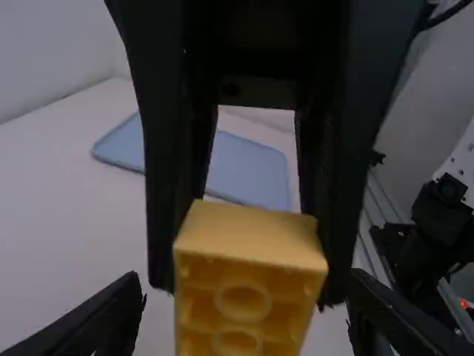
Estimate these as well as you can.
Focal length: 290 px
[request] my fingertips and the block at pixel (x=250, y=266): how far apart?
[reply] 4.0cm.
